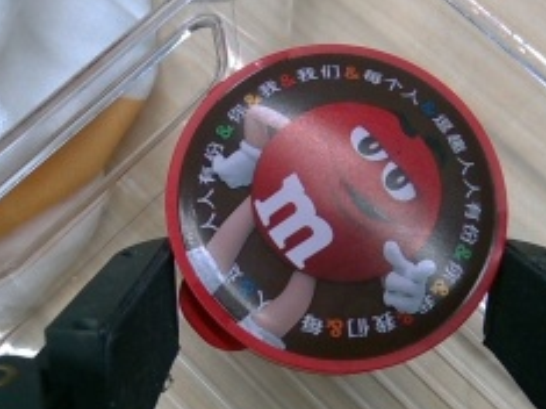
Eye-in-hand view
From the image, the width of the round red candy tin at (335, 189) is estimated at 0.053 m.
